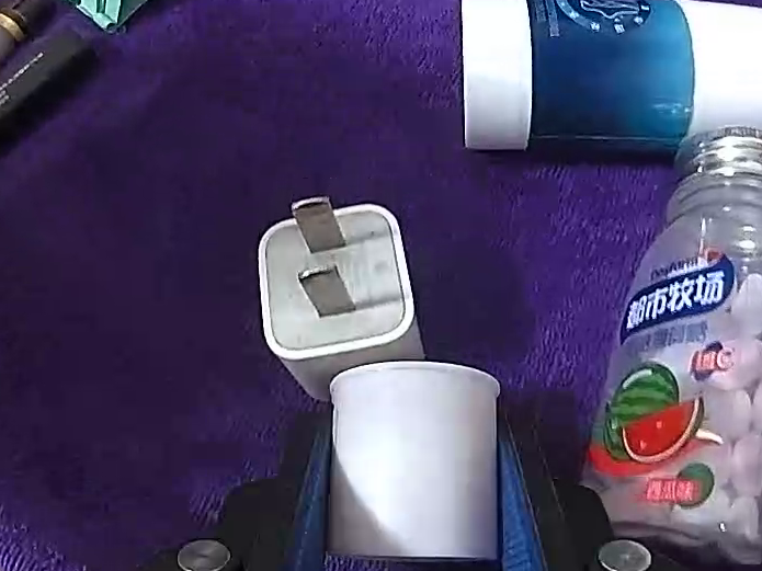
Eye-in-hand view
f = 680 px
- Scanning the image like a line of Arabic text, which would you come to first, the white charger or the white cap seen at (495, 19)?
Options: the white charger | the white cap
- the white cap
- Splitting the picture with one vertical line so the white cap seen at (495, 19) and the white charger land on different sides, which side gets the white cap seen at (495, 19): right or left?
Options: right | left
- right
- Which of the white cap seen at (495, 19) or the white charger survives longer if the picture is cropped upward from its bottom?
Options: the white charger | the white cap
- the white cap
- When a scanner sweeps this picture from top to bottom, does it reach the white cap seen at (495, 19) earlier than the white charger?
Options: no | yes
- yes
